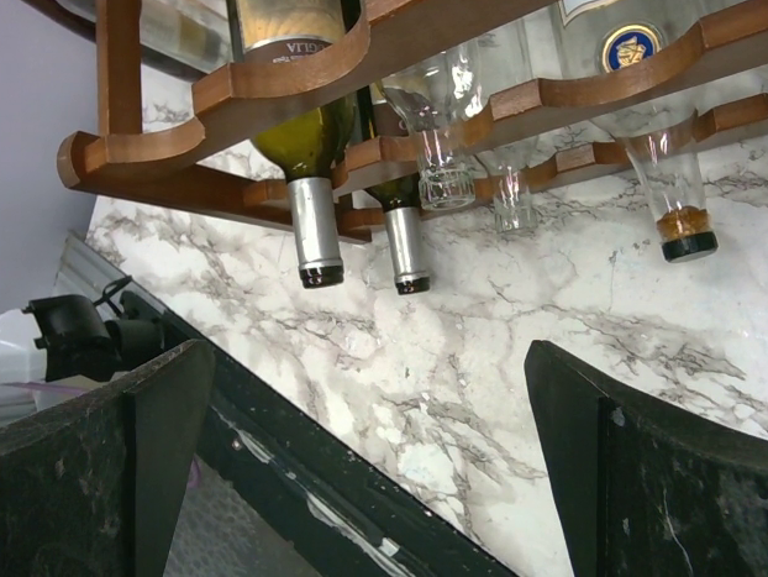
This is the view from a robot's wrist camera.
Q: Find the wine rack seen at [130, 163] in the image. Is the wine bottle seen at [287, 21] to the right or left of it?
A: right
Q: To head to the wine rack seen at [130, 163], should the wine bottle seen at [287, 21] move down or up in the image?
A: down
